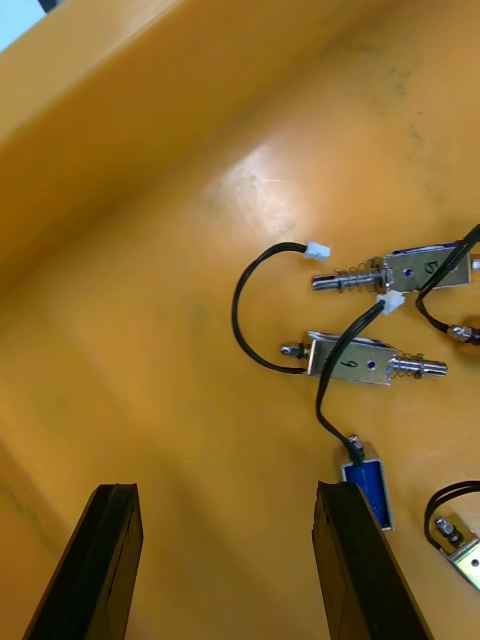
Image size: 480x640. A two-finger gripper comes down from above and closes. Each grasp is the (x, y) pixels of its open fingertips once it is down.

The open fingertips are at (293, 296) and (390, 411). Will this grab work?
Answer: Yes

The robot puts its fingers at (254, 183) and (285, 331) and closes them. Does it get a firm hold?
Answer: Yes

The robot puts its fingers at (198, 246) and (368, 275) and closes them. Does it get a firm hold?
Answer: No

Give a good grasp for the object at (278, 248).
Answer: [[222, 273], [341, 241]]

